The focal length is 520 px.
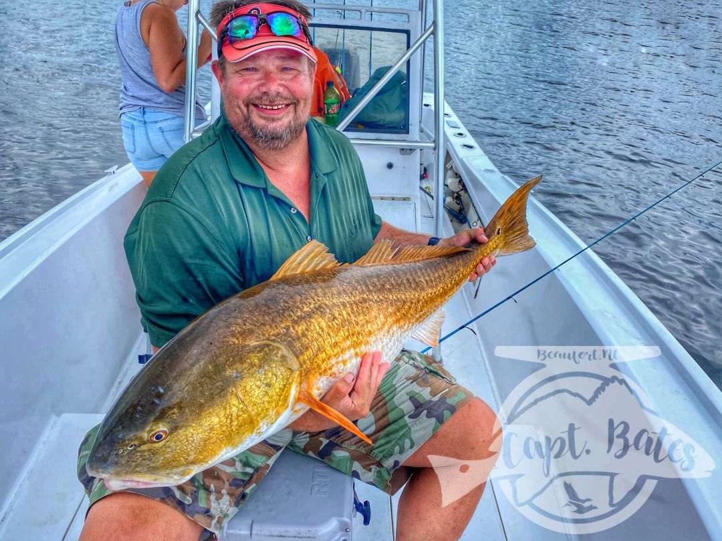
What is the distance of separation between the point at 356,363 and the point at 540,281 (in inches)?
65.5

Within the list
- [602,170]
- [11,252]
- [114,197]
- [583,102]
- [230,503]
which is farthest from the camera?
[583,102]

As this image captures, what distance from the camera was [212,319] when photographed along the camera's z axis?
1.45 meters

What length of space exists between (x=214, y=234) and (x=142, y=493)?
82 centimetres

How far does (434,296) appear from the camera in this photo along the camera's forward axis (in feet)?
6.91

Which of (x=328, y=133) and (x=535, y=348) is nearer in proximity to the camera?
(x=328, y=133)

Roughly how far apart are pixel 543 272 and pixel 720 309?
4680mm

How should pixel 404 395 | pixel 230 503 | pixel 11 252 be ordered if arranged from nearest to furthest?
pixel 230 503 < pixel 404 395 < pixel 11 252

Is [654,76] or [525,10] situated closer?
[654,76]

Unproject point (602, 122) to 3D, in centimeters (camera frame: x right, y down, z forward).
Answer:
(585, -359, 1253)

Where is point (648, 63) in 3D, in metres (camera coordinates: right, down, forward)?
(9.68, -6.98, 17.38)

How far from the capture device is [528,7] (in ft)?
87.0

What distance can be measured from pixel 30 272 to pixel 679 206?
29.8ft

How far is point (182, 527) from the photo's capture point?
1.52 metres

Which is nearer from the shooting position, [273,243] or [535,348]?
[273,243]

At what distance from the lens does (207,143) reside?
6.22 feet

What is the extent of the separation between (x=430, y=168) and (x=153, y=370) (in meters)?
4.88

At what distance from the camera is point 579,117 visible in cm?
1298

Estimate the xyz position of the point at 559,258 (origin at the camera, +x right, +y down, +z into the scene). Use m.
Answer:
(1.13, -0.07, 2.94)

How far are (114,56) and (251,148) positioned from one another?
1506cm

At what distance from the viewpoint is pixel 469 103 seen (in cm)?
1357

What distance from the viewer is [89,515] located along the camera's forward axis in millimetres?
1466

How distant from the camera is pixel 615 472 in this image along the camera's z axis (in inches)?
82.3
